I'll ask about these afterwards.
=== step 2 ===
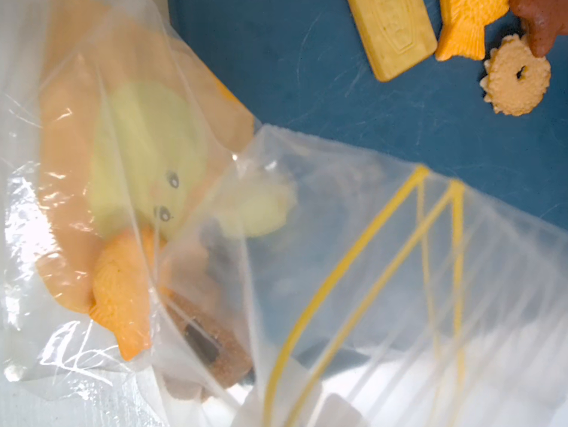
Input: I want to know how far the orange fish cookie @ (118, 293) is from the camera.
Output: 7 inches
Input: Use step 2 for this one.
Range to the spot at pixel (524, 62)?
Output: 9 inches
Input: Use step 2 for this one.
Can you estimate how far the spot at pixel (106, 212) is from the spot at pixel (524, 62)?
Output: 9 inches
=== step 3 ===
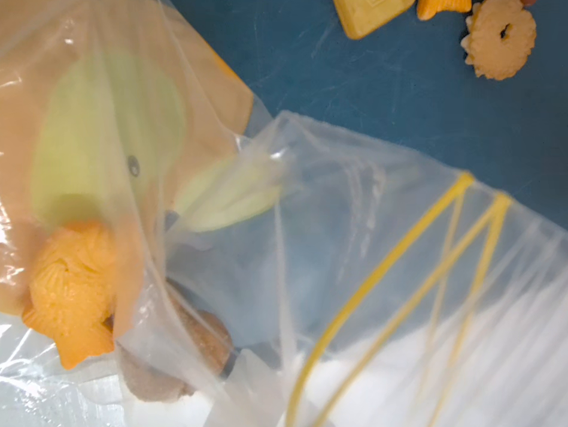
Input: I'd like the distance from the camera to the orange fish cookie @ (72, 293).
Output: 6 inches
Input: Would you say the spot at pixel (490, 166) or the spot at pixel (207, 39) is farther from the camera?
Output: The spot at pixel (490, 166)
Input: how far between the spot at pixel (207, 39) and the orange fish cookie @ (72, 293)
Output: 4 inches
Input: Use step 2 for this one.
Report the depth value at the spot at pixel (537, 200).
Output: 10 inches
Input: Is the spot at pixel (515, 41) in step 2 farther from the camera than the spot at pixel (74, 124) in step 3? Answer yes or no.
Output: Yes
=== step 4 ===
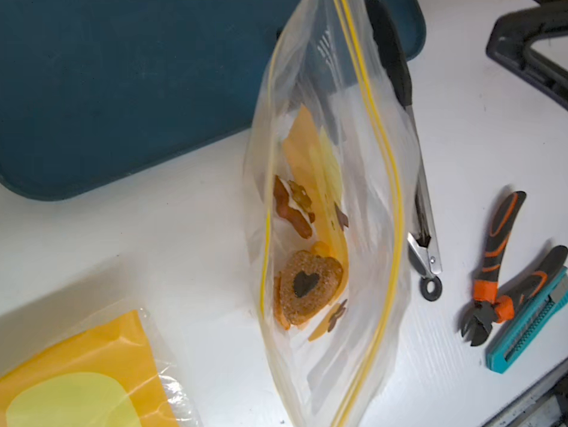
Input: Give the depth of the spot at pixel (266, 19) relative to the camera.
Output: 13 inches
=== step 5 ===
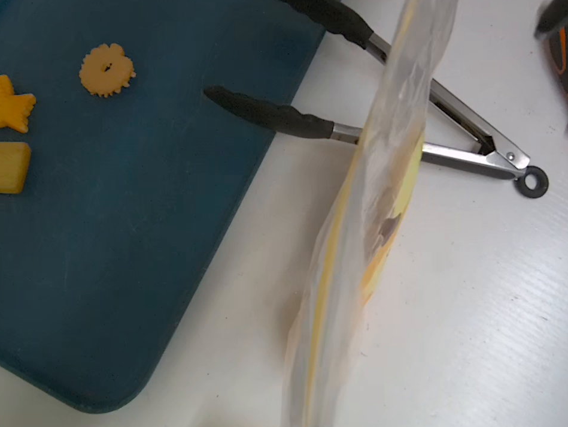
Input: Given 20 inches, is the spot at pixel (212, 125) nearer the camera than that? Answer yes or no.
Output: Yes
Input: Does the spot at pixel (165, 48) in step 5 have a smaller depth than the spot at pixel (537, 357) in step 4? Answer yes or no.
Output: Yes
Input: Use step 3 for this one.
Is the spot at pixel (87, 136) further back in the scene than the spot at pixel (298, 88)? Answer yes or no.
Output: No
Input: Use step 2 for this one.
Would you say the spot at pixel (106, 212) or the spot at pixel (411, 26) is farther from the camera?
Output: The spot at pixel (411, 26)
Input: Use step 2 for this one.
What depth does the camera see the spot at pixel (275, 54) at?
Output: 7 inches
